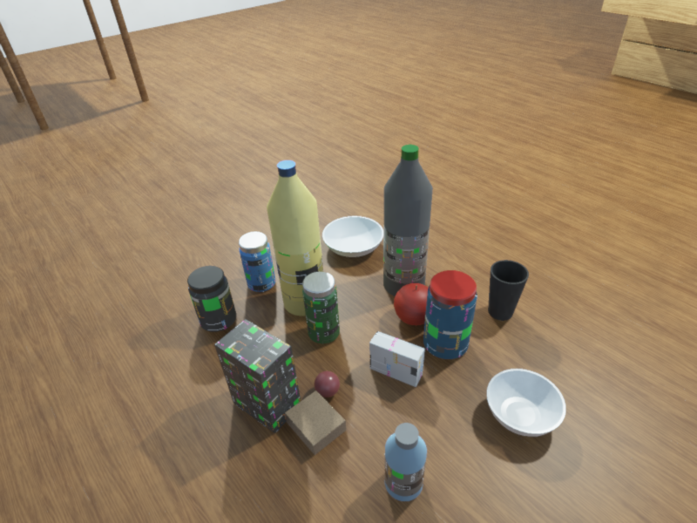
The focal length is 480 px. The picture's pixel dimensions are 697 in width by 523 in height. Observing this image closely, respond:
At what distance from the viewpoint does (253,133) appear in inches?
64.39

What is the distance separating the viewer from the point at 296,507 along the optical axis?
66.4 cm

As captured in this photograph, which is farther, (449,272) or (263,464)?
(449,272)

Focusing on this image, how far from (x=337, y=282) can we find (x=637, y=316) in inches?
23.20

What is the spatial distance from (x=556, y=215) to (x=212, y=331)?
0.859m

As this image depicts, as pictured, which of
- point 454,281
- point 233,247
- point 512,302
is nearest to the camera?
point 454,281

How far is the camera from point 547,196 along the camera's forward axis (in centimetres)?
125.5

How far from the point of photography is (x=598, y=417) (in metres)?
0.752

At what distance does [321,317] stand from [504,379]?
0.323 metres

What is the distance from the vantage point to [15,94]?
1.945m

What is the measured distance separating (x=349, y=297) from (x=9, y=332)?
68.1 cm

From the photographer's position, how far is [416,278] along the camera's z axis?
3.121 ft

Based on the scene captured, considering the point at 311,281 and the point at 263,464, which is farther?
the point at 311,281

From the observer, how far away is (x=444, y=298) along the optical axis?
0.765m

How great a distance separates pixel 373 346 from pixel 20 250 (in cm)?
93.0

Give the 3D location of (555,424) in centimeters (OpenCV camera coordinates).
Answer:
(30.7, 24.2, 70.9)

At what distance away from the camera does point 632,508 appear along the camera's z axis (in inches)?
25.42

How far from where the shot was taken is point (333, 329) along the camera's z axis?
0.872 meters

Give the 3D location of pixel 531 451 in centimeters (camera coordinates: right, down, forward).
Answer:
(27.2, 28.4, 71.3)

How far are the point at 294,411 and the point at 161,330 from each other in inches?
13.81

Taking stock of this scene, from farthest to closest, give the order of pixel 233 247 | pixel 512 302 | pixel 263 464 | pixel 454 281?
1. pixel 233 247
2. pixel 512 302
3. pixel 454 281
4. pixel 263 464

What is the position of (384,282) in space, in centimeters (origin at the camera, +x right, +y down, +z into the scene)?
(7.5, 4.4, 99.5)

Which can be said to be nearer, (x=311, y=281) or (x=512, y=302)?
(x=311, y=281)
